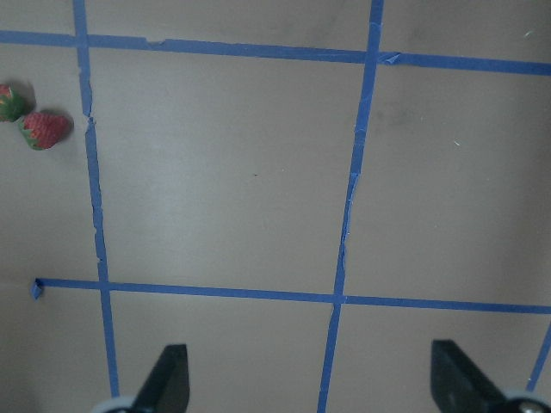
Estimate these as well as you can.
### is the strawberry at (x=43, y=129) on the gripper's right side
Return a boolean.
false

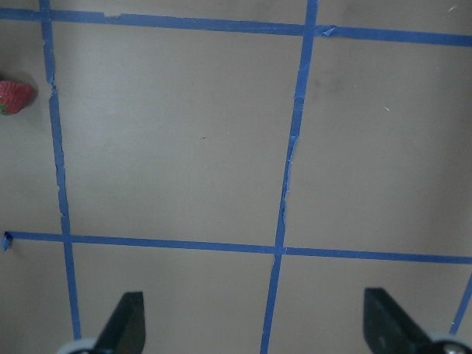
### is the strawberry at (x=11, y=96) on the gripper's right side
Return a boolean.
false

